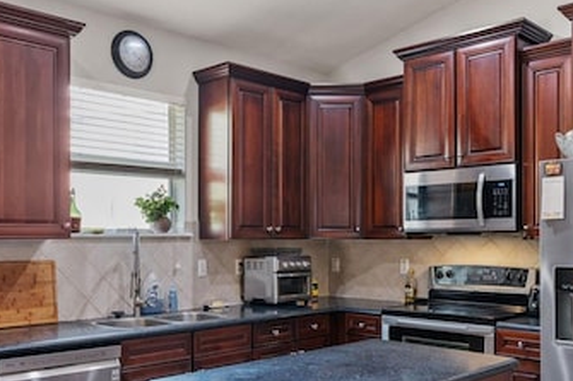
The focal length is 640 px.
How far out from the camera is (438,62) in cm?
437

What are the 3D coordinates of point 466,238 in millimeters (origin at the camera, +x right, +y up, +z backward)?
(1262, -344, -4603)

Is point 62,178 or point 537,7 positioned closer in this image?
point 62,178

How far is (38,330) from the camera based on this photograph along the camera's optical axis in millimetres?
3268

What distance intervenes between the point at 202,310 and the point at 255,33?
200cm

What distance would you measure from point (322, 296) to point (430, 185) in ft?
4.82

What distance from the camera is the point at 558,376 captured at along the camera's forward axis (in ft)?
10.6

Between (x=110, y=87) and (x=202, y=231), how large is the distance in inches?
45.1

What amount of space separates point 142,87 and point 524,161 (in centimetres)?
244

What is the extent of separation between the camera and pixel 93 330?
10.8 feet

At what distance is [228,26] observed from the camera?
449 centimetres

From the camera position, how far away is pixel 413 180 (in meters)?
4.44

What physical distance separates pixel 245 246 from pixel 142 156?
3.49 ft

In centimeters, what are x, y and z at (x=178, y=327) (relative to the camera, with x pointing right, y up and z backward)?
(-59, -75, -347)

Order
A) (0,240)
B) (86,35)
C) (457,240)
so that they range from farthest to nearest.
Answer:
1. (457,240)
2. (86,35)
3. (0,240)

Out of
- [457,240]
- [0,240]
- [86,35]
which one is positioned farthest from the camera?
[457,240]

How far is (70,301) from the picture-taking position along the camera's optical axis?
368 cm

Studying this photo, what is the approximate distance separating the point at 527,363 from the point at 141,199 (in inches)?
99.7

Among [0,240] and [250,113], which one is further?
[250,113]

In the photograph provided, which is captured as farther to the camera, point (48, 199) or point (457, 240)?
point (457, 240)

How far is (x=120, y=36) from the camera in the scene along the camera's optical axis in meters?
4.05

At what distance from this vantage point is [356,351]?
103 inches

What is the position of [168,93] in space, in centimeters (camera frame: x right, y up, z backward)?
(-80, 65, -435)
